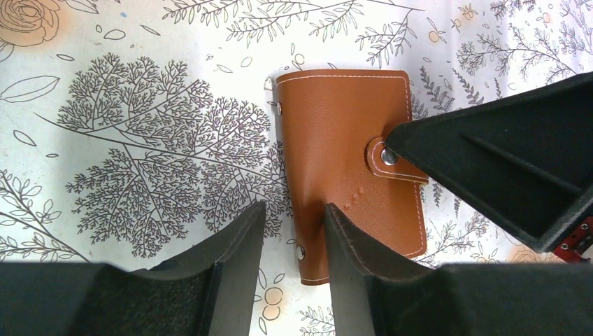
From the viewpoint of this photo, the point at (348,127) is 154 mm away.
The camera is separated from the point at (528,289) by 32 mm.
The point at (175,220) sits 138 mm from the camera.
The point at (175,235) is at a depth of 137 mm.
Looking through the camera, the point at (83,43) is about 129 mm away.
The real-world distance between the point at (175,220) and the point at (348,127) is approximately 96 mm.
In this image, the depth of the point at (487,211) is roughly 118 mm.
